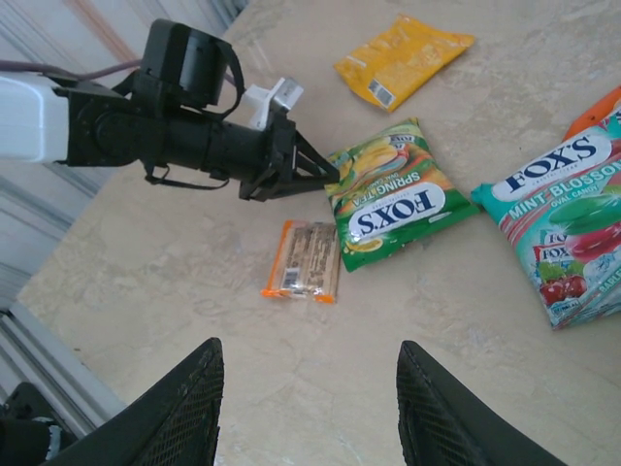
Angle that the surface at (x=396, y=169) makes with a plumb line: 81°
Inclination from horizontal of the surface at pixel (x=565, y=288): 31°
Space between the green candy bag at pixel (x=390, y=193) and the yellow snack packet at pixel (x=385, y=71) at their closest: 45 mm
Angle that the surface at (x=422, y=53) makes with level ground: 3°
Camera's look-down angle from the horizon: 54°
